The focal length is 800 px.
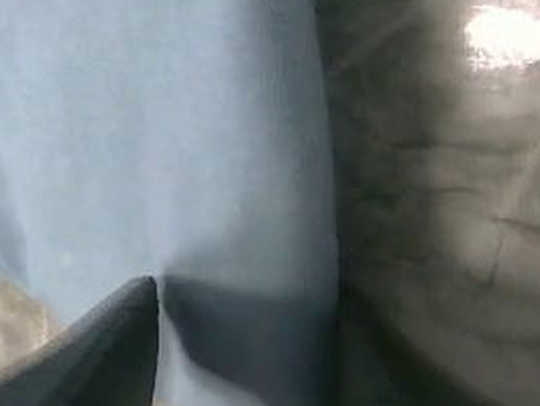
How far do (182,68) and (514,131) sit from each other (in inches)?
2.12

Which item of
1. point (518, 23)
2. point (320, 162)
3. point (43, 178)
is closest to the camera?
point (518, 23)

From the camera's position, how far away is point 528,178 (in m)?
0.11

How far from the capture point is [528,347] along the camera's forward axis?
0.409ft

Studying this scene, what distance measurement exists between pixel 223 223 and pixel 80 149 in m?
0.05

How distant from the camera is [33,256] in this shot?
0.21 meters

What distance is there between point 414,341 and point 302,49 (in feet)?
0.18

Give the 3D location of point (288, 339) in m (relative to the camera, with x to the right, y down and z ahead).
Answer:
(0.003, 0.024, 0.139)

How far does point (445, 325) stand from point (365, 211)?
0.077 ft

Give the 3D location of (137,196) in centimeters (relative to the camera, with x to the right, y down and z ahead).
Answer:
(-2.6, -0.1, 16.0)

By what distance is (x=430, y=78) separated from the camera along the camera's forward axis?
11.8cm

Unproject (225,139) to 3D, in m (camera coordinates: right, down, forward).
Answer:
(-0.007, -0.010, 0.129)

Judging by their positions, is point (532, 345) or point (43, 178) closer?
point (532, 345)

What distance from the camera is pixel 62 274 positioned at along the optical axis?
0.20 metres

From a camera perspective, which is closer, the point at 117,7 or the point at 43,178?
the point at 117,7

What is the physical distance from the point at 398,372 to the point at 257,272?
0.144ft

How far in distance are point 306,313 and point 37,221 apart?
89 mm

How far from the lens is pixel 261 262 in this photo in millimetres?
135

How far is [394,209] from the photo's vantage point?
5.25 inches

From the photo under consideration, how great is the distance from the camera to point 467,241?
125mm

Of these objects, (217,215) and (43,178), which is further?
(43,178)

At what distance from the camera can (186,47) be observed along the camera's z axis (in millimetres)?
129

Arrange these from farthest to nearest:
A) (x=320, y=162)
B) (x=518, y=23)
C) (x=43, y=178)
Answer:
(x=43, y=178), (x=320, y=162), (x=518, y=23)
